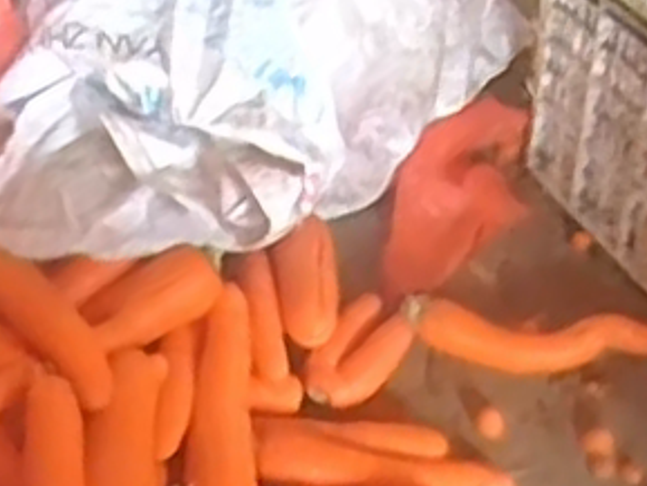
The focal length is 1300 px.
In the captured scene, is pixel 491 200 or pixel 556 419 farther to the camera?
pixel 491 200

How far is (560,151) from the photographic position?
141.2 cm

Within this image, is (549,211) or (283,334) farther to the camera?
(549,211)

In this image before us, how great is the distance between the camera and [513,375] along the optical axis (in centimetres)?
123.7

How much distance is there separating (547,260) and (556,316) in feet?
0.197

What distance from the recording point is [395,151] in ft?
4.668

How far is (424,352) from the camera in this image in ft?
4.090

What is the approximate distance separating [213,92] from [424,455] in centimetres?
35.9

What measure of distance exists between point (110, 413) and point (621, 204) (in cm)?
59.3

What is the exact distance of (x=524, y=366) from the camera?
124.4cm

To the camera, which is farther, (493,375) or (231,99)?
(493,375)

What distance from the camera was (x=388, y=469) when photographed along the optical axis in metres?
1.098

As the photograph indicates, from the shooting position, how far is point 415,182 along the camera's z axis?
1.409 m

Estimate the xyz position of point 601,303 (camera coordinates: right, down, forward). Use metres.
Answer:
(0.293, 0.064, 1.358)

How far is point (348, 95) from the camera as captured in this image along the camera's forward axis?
1.297 metres

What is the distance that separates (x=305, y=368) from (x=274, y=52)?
11.34 inches

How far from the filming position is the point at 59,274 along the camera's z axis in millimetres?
1181

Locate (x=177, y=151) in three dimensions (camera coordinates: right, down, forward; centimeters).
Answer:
(-12.8, -8.1, 115.2)

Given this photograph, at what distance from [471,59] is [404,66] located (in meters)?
0.119

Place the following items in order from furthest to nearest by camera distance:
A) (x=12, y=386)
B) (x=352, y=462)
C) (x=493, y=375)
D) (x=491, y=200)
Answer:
(x=491, y=200) → (x=493, y=375) → (x=352, y=462) → (x=12, y=386)

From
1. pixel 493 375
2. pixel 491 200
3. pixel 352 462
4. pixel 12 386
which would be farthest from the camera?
pixel 491 200

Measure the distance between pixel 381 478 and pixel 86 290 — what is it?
0.316 meters

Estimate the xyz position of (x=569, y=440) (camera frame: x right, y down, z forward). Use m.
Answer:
(0.227, 0.182, 1.192)
